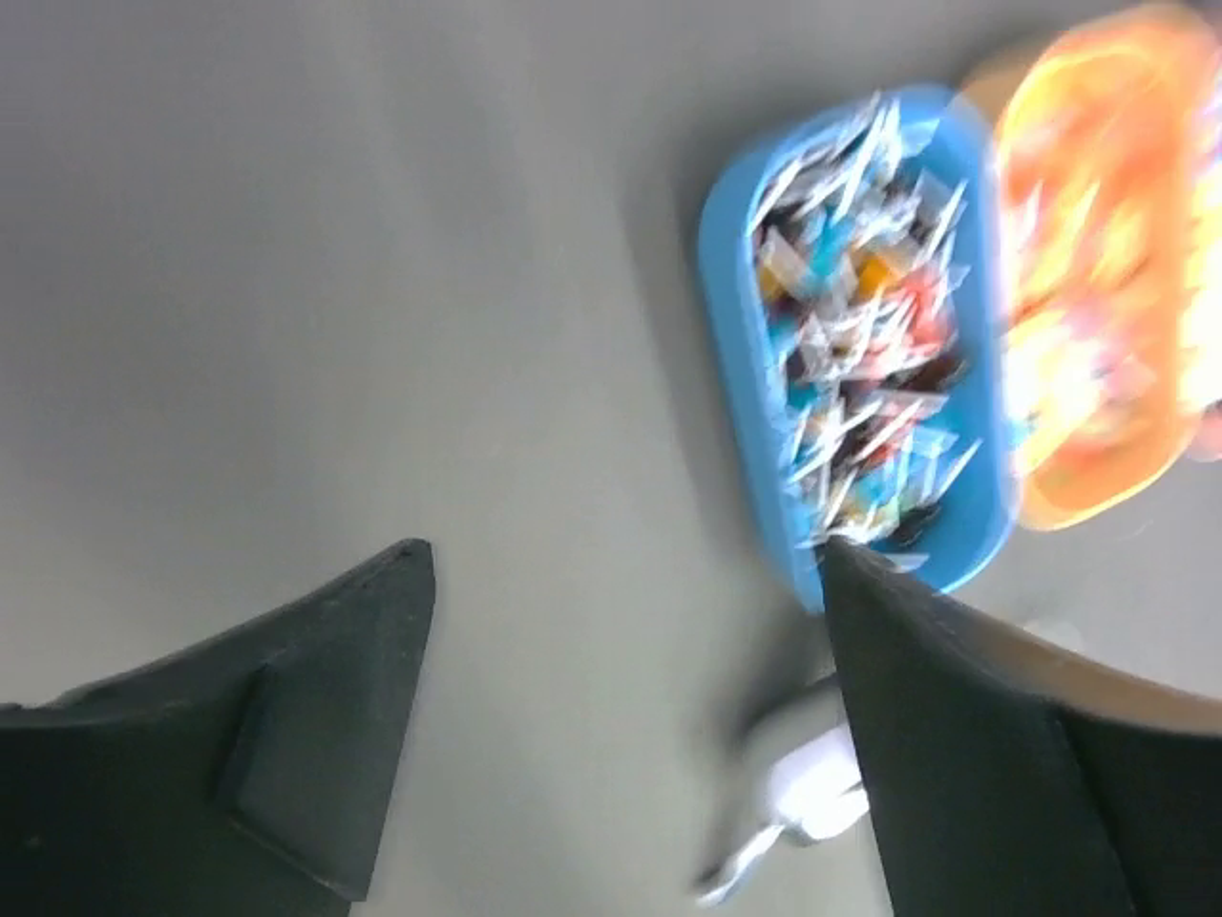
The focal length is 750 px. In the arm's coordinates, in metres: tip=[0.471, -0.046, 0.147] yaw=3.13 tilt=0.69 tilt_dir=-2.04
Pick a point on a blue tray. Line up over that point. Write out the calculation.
Blue tray: pixel (974, 524)
Spot straight below the gripper: (508, 429)
Gap right in the picture ≈ 0.192 m
Gap up in the picture ≈ -0.052 m
Picture right, in the arm's axes = (cos(yaw), sin(yaw)) = (cos(3.13), sin(3.13)) = (-1.000, 0.012)
Picture up, in the arm's axes = (-sin(yaw), cos(yaw)) = (-0.012, -1.000)
Move = gap right * picture right + gap up * picture up = 0.192 * (-1.000, 0.012) + (-0.052) * (-0.012, -1.000) = (-0.191, 0.054) m
Goal = tip + move = (0.471, -0.046) + (-0.191, 0.054) = (0.280, 0.008) m
Distance to move = sqrt((-0.191)^2 + 0.054^2) = 0.198 m
Lined up to begin with (within 0.02 m)? 0.198 >= 0.02, so no
